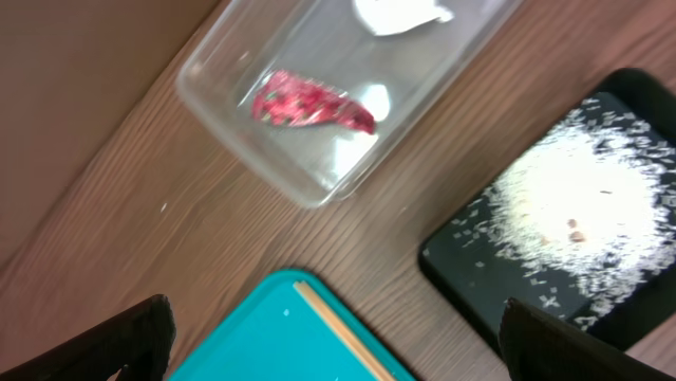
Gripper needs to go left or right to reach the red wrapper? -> Left, I think.
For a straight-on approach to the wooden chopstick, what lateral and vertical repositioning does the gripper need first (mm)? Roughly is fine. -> Shift it 17 millimetres right and 237 millimetres down.
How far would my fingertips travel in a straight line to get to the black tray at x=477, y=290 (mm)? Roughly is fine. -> The fingertips are 310 millimetres from the black tray.
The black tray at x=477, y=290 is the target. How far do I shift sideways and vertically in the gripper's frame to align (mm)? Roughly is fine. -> Move the gripper 148 millimetres right and 173 millimetres down.
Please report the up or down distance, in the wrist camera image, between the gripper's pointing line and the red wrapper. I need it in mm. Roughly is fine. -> Approximately 3 millimetres up.
